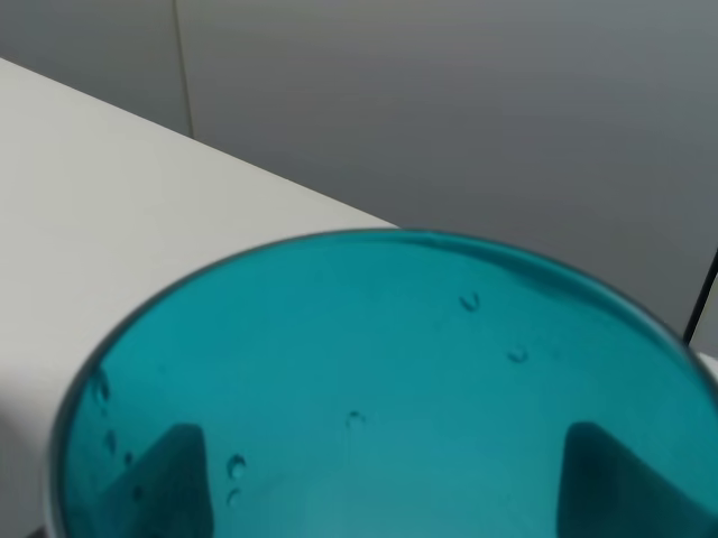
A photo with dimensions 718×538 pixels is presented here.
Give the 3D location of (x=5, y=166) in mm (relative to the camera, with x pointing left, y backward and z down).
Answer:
(171, -332, -50)

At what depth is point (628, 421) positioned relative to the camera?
102mm

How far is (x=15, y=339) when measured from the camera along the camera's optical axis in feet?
0.78

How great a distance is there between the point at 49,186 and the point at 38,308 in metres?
0.09

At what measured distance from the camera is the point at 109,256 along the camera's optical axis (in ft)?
0.91

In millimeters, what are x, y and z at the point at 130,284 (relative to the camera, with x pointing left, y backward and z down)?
(88, -263, 5)

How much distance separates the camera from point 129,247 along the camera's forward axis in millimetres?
281

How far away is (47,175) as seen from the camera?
32.6 cm

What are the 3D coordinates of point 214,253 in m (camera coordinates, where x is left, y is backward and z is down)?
(0.060, -0.278, -0.007)

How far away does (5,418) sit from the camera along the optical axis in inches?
8.16

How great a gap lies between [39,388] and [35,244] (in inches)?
3.39

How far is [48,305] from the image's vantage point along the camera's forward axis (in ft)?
0.83

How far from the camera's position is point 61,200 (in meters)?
0.31

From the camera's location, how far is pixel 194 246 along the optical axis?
28.3 cm
